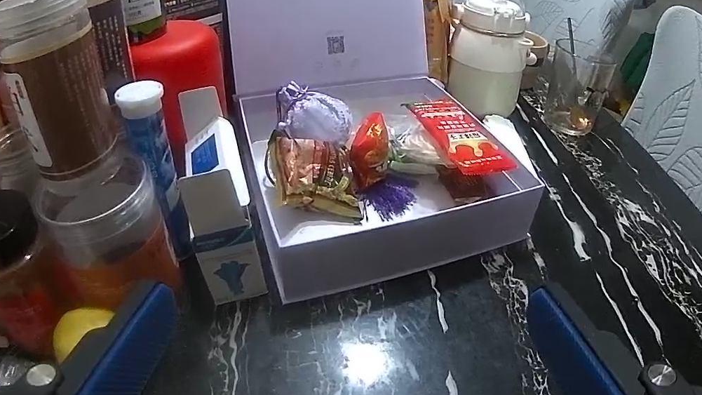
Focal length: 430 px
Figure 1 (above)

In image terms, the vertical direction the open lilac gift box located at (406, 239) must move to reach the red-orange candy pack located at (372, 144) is up.
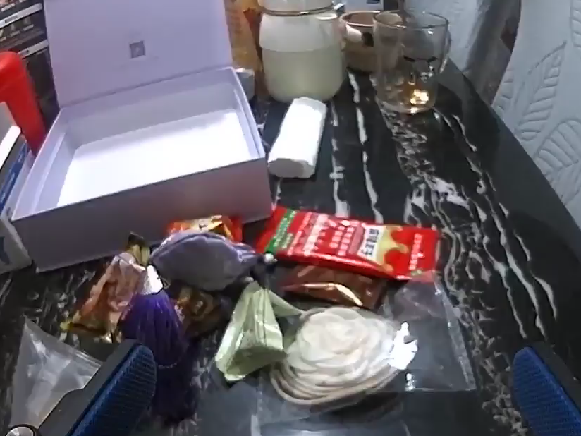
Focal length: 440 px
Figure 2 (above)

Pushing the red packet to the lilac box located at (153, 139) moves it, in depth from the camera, farther
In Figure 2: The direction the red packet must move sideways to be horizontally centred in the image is left.
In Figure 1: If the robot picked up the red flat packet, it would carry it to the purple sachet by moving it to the left in the frame.
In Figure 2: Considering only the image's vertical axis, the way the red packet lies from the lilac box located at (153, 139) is down.
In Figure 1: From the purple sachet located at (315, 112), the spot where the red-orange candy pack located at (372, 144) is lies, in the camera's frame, 5.2 centimeters right, 3.0 centimeters down and 2.2 centimeters back.
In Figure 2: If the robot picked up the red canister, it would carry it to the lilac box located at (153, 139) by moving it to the right in the frame.
